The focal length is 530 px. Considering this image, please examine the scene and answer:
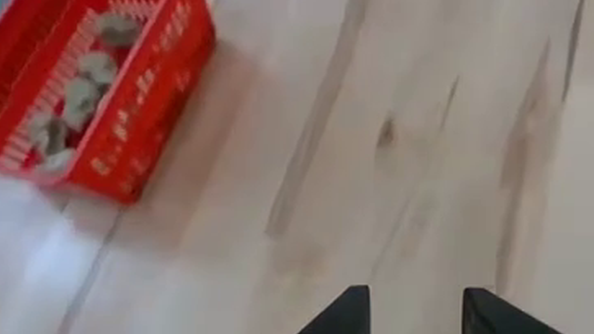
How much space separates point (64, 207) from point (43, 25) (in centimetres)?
11.5

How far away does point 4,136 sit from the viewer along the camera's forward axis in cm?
34.0

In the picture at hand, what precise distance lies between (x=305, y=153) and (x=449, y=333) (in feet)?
0.399

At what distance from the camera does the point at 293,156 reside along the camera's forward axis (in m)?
0.289

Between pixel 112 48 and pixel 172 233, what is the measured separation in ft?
0.488

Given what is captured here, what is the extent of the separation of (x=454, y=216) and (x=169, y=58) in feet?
0.590

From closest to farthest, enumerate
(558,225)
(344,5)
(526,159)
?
(558,225), (526,159), (344,5)

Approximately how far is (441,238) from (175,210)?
0.146 metres

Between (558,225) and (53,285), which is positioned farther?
(53,285)

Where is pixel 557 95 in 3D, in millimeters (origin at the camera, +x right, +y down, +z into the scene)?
(128, -35, 249)

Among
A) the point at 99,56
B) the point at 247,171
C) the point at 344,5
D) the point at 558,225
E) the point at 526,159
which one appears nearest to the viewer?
the point at 558,225

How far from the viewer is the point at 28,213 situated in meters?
0.340

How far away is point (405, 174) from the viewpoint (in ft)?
0.849

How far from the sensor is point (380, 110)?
0.283 m

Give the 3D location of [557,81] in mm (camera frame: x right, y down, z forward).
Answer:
(129, -43, 253)

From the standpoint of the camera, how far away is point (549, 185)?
22.9 cm

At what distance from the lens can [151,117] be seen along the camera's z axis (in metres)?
0.307

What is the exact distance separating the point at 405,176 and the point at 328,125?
5.5 cm

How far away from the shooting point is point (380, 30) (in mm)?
310

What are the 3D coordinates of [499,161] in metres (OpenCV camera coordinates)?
(0.097, -0.003, 0.243)

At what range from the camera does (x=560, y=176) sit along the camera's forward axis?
0.229 metres

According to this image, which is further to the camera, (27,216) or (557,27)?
(27,216)

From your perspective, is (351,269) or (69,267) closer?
(351,269)
